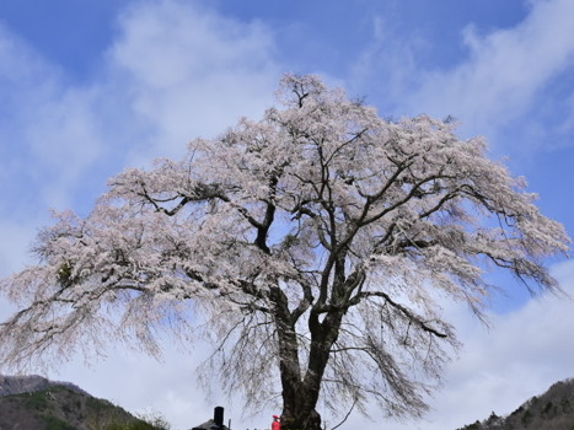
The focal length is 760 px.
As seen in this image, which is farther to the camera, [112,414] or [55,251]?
[112,414]

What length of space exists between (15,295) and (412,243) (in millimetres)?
12168

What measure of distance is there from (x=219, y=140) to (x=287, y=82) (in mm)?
2888

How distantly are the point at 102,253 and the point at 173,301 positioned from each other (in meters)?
2.33

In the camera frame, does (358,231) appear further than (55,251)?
Yes

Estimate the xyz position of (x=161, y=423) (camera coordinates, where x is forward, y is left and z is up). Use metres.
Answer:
(22.91, 3.82, -6.36)

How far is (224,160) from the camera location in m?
24.1

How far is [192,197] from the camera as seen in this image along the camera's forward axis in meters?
24.5

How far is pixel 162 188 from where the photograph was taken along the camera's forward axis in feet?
79.5

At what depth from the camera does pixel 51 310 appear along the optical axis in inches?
813

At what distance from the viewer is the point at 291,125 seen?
24.0 m

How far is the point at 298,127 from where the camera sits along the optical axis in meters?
23.8

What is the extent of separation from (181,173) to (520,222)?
11304mm

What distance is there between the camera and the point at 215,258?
22003 millimetres

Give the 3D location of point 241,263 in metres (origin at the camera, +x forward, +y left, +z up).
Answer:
(22.89, 1.36, -1.48)

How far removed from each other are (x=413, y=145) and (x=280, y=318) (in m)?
6.74

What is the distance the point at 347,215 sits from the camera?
25219 mm

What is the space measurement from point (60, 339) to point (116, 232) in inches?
126

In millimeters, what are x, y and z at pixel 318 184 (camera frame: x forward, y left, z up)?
(24004, -1021, 936)

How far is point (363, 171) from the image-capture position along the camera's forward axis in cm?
2485
